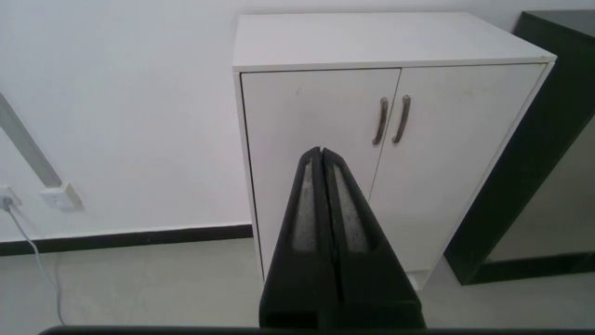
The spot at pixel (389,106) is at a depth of 20.0 in.
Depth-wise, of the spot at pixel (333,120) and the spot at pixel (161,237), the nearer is the spot at pixel (333,120).
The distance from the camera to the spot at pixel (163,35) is 25.6 in.
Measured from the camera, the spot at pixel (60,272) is 39.6 in away.
